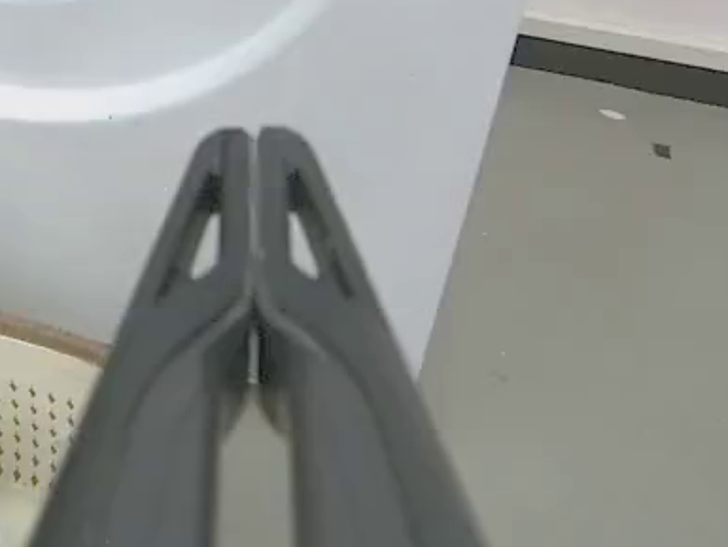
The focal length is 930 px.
Distance of the point at (x=241, y=55) from the lens? (in cm) 48.5 cm
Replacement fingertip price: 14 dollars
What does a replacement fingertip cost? A replacement fingertip costs 14 dollars.
What's the z-distance of the spot at pixel (x=432, y=80) from the camera? (in cm) 46.8 cm
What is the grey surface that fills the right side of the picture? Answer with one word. Floor
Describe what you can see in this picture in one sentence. A dark grey two-fingered gripper is held closed in front of a smooth white surface with a curved ridge, with a grey floor to the right and part of a cream-coloured perforated object at the lower left.
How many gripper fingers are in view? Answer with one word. Two
From this vantage point, how far off is the spot at pixel (x=449, y=345)? (in cm) 77.0 cm
